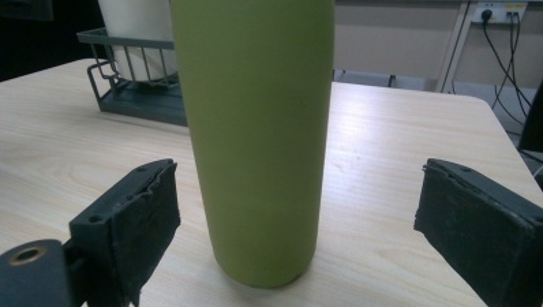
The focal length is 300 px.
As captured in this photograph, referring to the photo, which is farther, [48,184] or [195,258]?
[48,184]

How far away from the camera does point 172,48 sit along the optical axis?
325 mm

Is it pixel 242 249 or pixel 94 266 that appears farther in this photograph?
pixel 242 249

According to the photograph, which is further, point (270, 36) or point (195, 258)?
point (195, 258)

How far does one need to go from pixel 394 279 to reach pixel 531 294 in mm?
137

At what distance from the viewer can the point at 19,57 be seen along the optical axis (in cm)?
115.1

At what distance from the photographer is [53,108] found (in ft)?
1.406

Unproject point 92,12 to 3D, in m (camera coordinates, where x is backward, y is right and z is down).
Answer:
(-1.292, -0.793, -0.622)

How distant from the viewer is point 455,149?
1.055 feet

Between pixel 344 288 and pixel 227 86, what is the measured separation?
0.479ft

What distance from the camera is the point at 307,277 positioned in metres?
0.192

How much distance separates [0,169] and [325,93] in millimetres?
341

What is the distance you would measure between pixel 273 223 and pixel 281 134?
0.166ft

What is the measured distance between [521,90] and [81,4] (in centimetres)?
199.0

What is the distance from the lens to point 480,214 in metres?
0.072

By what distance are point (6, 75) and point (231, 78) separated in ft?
4.855

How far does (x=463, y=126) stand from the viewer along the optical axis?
0.366 m

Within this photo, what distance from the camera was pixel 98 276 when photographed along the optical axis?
64 millimetres

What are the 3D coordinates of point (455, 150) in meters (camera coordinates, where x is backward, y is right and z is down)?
(-0.320, 0.198, -0.003)

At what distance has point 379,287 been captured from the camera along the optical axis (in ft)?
0.611

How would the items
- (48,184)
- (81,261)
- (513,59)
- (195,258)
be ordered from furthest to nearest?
(513,59) > (48,184) > (195,258) > (81,261)

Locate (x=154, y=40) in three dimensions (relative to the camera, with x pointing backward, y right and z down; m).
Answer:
(-0.329, -0.131, -0.127)

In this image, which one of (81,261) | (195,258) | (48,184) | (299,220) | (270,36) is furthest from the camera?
(48,184)
